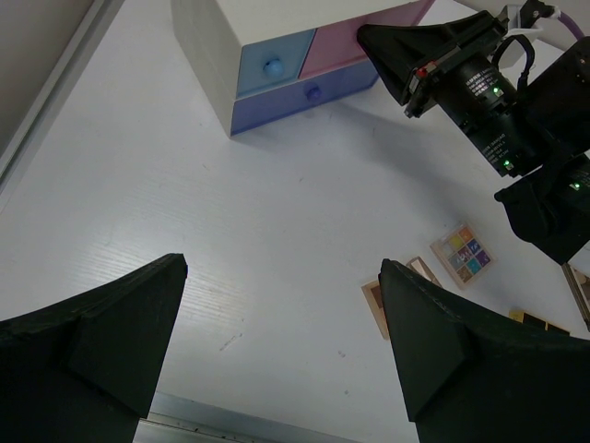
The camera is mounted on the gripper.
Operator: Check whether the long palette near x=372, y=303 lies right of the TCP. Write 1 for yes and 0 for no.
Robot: 1
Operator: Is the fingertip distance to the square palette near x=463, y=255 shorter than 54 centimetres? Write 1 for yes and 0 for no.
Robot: 1
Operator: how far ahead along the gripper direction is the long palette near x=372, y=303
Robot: 4.6 inches
